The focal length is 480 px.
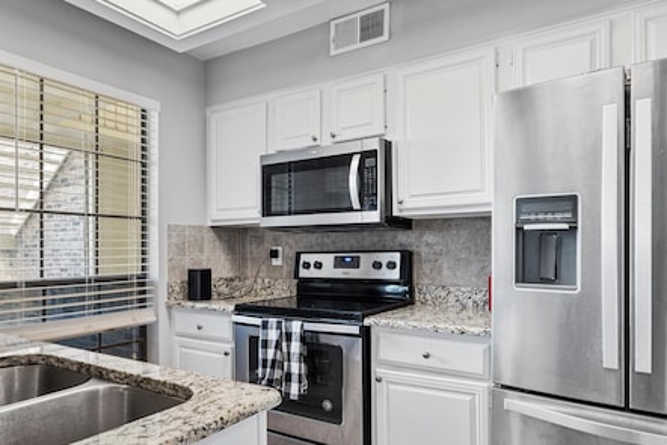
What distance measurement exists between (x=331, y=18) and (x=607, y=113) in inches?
66.1

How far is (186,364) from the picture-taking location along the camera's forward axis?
275cm

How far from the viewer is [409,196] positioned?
7.96 ft

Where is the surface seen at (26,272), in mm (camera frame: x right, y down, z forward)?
(-1470, 239, 2204)

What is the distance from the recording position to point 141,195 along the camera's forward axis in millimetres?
2839

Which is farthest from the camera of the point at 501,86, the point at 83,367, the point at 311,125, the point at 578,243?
the point at 311,125

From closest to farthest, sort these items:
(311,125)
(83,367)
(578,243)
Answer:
(83,367) → (578,243) → (311,125)

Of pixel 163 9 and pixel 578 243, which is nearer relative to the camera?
pixel 578 243

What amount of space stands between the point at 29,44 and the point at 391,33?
178 centimetres

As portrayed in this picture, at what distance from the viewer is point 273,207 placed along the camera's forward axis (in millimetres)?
2759

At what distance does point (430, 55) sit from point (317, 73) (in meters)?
0.67

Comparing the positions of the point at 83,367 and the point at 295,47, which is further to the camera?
the point at 295,47

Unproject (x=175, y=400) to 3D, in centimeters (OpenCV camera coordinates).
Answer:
(-34, 38, 98)

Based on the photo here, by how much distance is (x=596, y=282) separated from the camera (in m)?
1.53

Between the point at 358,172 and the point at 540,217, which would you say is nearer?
the point at 540,217

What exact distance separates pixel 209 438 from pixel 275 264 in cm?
245

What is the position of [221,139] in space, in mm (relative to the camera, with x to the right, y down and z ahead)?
(-735, -532, 3125)

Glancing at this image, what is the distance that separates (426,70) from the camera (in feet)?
7.96

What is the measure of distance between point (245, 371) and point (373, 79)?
1.68m

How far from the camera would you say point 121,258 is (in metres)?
2.69

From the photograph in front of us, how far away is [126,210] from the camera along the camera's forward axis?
273cm

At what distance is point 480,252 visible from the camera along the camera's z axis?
2532mm

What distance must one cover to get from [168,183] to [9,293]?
1.09 metres
